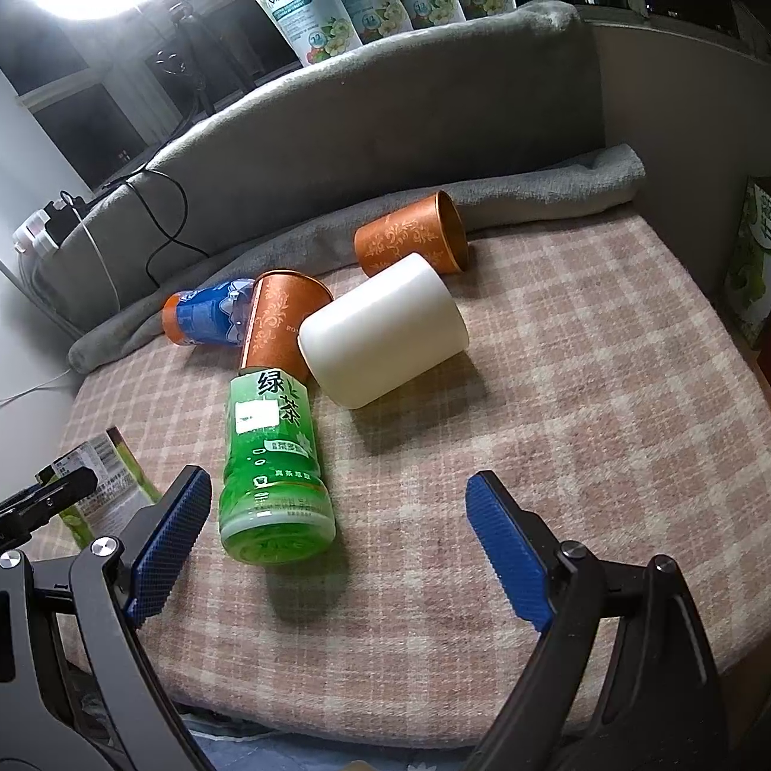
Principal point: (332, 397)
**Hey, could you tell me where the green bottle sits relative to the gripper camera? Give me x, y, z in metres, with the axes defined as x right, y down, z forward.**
[-0.029, 0.067, 0.168]

